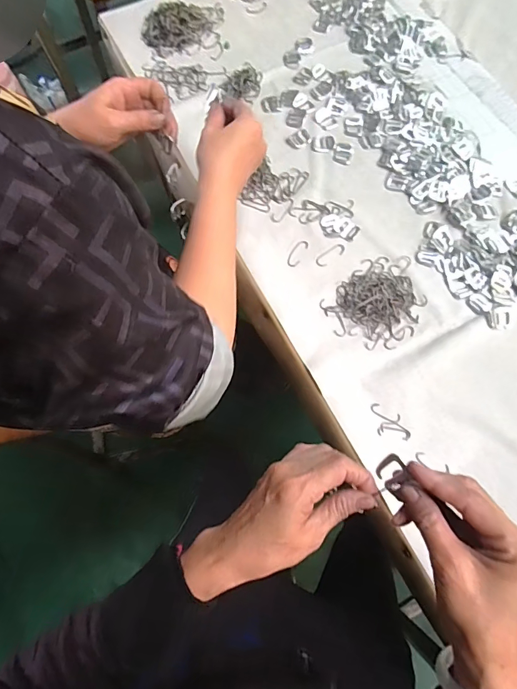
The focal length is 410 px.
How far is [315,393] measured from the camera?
466 mm

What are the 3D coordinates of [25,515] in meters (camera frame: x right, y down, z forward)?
(-0.724, 0.534, 1.284)

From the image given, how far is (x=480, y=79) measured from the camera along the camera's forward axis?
64.3 centimetres

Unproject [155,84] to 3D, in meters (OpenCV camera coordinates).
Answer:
(-0.115, -0.292, 0.469)

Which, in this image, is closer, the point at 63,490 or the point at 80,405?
the point at 80,405

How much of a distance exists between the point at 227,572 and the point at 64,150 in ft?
0.92

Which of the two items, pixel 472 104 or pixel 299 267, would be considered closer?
pixel 299 267

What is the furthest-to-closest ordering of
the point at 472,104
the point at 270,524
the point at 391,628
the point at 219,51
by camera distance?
the point at 219,51 > the point at 472,104 > the point at 391,628 > the point at 270,524

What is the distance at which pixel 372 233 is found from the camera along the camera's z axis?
0.55 m

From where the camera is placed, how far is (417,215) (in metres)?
0.56

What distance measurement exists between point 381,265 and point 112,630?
0.47m

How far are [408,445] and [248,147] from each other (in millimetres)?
365

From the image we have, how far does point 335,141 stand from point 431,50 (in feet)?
0.82

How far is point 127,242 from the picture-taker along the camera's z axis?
0.23 metres

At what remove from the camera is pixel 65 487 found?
52.87 inches

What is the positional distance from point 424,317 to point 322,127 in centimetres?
33.6

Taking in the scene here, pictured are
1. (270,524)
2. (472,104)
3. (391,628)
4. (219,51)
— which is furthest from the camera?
(219,51)

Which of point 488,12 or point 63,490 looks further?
point 63,490

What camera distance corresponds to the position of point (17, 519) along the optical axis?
1.27m

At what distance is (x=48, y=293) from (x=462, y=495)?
0.27 m

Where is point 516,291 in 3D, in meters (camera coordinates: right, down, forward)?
(0.322, -0.066, 0.506)

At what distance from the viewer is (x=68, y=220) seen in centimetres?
19.9

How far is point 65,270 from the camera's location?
20.2 cm
